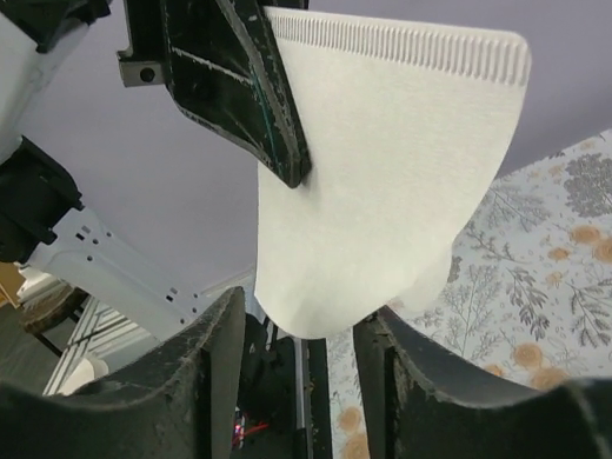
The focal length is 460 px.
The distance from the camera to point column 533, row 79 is 0.681 m.
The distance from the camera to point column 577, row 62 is 0.669 m.
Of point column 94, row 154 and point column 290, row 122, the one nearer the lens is point column 290, row 122.
